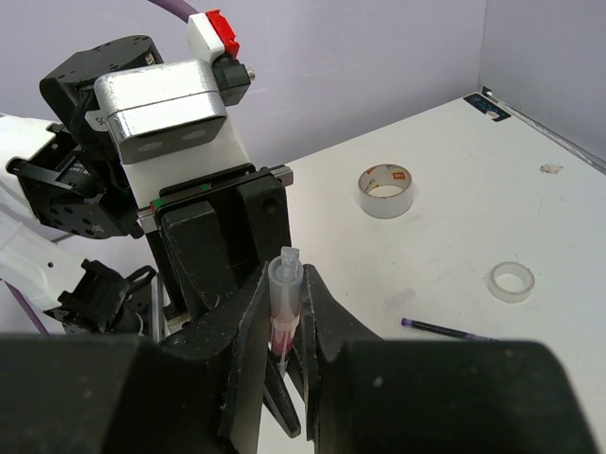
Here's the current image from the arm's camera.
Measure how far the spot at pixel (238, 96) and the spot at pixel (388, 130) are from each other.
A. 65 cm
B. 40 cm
A. 65 cm
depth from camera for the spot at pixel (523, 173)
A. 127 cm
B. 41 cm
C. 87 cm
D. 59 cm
D. 59 cm
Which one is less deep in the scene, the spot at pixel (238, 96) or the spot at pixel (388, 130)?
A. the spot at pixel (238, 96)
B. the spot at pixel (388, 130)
A. the spot at pixel (238, 96)
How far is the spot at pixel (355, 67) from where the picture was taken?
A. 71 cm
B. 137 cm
A. 71 cm
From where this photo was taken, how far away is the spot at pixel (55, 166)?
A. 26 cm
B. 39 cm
A. 26 cm
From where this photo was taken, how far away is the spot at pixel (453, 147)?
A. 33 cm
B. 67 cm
B. 67 cm
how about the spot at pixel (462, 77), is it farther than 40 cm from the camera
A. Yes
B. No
A. Yes
